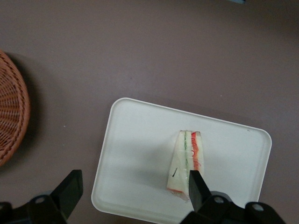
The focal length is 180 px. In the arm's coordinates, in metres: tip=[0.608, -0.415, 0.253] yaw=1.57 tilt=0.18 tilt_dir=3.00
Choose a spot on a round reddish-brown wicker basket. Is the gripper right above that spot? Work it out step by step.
Round reddish-brown wicker basket: pixel (11, 109)
Spot straight below the gripper: (142, 138)
Gap right in the picture ≈ -0.285 m
Gap up in the picture ≈ 0.070 m
Picture right, in the arm's axes = (cos(yaw), sin(yaw)) = (cos(1.57), sin(1.57)) = (0.001, 1.000)
Picture up, in the arm's axes = (-sin(yaw), cos(yaw)) = (-1.000, 0.001)
Move = gap right * picture right + gap up * picture up = -0.285 * (0.001, 1.000) + 0.070 * (-1.000, 0.001) = (-0.070, -0.285) m
Goal = tip + move = (0.608, -0.415) + (-0.070, -0.285) = (0.538, -0.700) m
Length of the move = sqrt((-0.070)^2 + (-0.285)^2) = 0.293 m
Lined up (within 0.02 m)? 0.293 >= 0.02, so no
